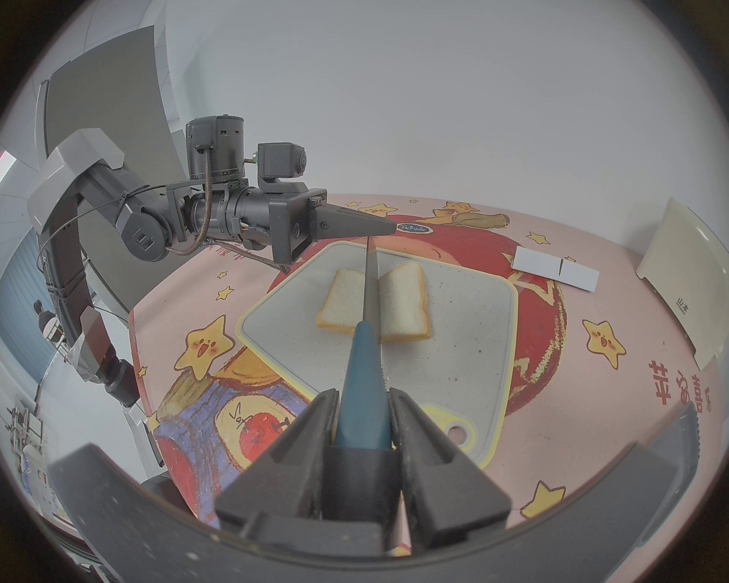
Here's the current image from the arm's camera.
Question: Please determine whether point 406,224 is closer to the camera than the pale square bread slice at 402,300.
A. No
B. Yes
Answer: A

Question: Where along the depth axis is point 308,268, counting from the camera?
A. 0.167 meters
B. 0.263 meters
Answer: B

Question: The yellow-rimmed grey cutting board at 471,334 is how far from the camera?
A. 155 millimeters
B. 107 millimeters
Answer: A

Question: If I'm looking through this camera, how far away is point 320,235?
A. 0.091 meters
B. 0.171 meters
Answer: B

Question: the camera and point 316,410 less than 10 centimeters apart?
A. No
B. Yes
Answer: B

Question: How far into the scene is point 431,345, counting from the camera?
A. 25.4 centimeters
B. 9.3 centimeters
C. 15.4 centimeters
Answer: C

